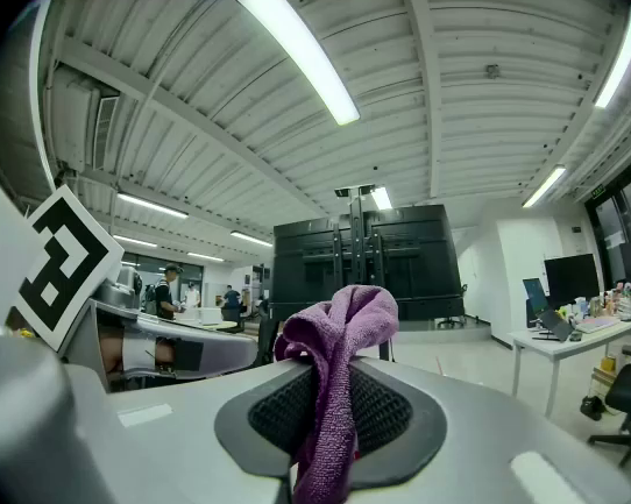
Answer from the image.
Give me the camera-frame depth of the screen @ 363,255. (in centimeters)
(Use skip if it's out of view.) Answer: I'd estimate 93 cm.
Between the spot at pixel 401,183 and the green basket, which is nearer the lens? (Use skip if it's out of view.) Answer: skip
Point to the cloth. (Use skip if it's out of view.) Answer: 331,396
